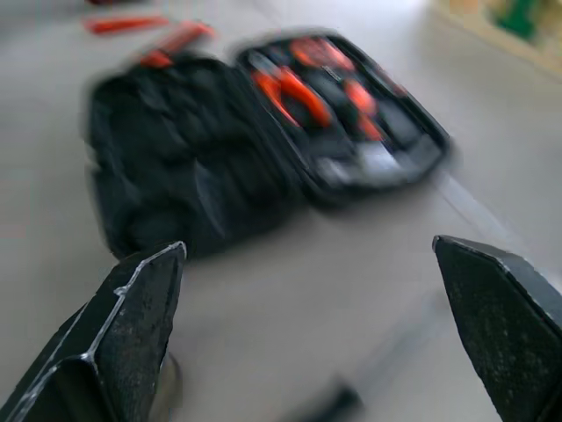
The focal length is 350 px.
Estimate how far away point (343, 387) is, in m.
0.189
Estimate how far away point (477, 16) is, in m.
0.402
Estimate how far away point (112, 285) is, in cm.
7.0
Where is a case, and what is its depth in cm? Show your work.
Pixel: (262, 132)
Endpoints: (91, 180), (389, 77)
Size in pixels = sqrt((389 - 91)^2 + (180 - 77)^2) = 315 px
True size: about 27.9 cm
Depth = focal length * true size / size in pixels = 350 * 27.9 / 315 = 31.0 cm
